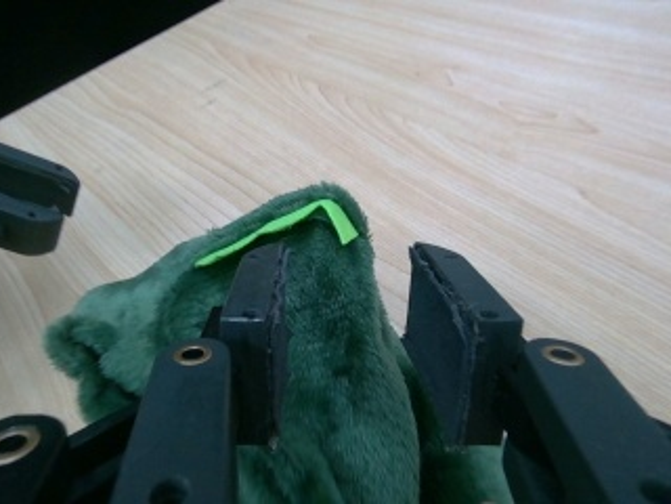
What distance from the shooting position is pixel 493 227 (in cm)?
23.5

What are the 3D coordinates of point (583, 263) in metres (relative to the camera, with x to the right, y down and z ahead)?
(0.113, 0.005, 0.214)

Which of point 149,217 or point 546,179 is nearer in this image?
point 546,179

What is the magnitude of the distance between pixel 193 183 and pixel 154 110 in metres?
0.12

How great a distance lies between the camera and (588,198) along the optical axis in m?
0.24

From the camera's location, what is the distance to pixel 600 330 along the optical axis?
19.2cm

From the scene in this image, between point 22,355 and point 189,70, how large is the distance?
0.28 m

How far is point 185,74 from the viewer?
401 millimetres

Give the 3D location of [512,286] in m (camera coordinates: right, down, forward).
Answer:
(0.080, 0.016, 0.211)

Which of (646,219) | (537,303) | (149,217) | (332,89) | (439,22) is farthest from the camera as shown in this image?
(439,22)

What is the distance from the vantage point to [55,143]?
1.176ft

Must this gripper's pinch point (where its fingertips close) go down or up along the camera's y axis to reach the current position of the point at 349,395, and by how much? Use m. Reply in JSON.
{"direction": "down", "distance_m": 0.029}

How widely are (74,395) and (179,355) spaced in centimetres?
17.8

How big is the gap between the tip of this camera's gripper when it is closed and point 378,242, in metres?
0.13

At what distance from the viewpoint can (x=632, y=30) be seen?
33.3 centimetres

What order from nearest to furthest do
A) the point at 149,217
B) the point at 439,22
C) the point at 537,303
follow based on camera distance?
the point at 537,303 < the point at 149,217 < the point at 439,22

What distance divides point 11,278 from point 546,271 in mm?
298

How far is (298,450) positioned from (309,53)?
0.35m

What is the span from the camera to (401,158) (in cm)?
28.1

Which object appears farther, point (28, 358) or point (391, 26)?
point (391, 26)

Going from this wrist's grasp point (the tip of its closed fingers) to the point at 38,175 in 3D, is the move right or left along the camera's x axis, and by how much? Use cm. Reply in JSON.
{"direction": "left", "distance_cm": 13.3}

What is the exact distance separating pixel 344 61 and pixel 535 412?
351 mm

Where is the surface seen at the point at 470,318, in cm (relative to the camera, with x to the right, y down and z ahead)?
(2.2, 1.1, 7.7)

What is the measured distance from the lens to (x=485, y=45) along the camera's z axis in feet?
1.15

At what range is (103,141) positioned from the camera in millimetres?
348

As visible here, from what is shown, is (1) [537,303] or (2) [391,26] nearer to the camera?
(1) [537,303]

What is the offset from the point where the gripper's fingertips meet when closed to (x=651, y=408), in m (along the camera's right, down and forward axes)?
(0.112, 0.050, 0.058)
